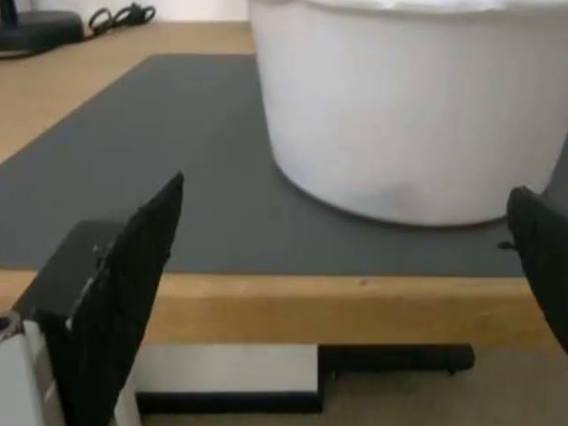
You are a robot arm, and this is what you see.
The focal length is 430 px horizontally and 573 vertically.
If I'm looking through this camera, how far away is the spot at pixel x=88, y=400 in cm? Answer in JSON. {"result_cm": 8.6}
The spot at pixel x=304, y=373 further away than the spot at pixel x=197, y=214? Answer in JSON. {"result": true}
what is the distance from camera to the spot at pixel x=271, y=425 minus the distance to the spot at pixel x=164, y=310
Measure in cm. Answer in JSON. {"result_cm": 90.6}
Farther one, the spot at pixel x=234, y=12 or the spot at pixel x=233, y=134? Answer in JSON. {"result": "spot at pixel x=234, y=12"}
